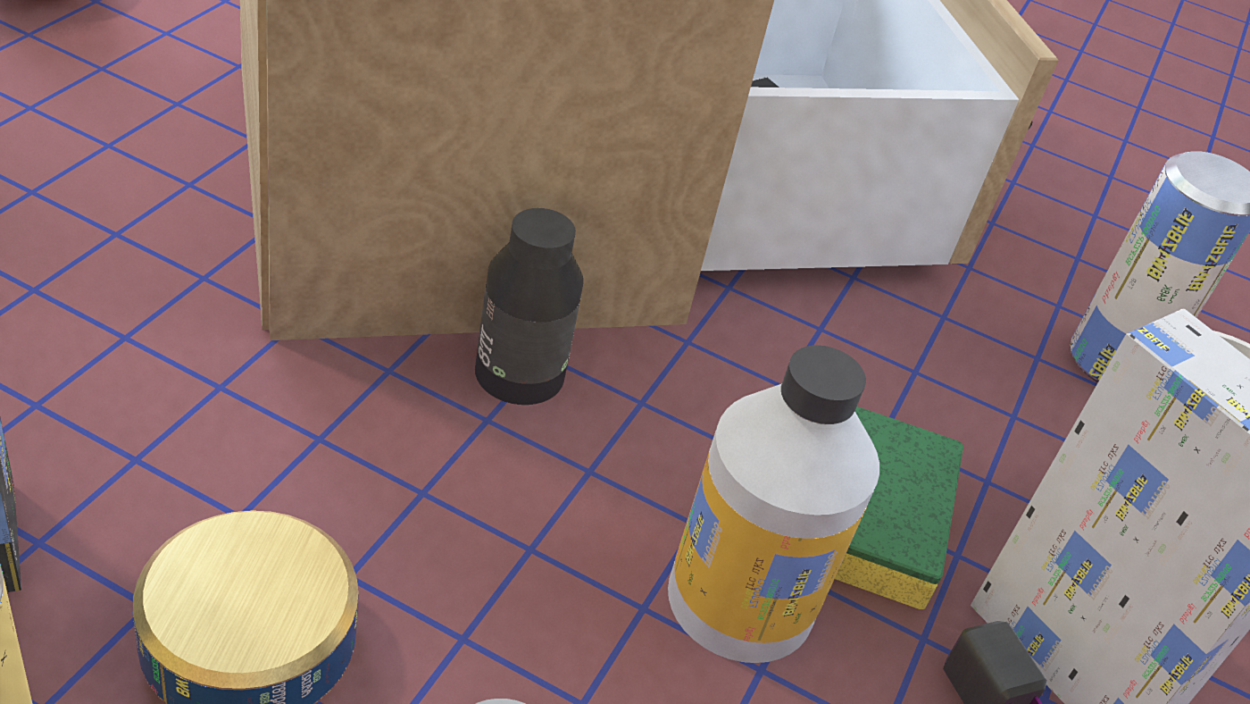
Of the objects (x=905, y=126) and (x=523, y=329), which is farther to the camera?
(x=905, y=126)

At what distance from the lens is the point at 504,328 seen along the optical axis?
0.636m

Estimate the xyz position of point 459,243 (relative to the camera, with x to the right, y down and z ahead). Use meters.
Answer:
(-0.082, -0.054, 0.655)

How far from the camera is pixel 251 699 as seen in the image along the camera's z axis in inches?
19.55

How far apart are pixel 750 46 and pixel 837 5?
0.978 feet

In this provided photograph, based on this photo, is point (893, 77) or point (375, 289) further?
point (893, 77)

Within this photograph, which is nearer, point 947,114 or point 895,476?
point 895,476

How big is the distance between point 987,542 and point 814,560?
0.159 meters

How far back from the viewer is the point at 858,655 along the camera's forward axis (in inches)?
23.18

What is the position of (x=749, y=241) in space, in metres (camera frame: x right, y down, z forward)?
(0.069, -0.061, 0.739)

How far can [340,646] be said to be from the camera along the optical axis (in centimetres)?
51.5

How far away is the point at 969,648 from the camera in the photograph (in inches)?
22.33

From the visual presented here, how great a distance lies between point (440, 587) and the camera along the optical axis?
1.892ft

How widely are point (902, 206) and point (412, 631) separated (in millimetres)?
369

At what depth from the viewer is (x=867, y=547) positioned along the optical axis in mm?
601

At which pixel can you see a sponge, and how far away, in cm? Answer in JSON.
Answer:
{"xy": [904, 513], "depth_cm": 62.1}

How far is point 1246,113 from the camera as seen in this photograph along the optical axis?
103.7cm
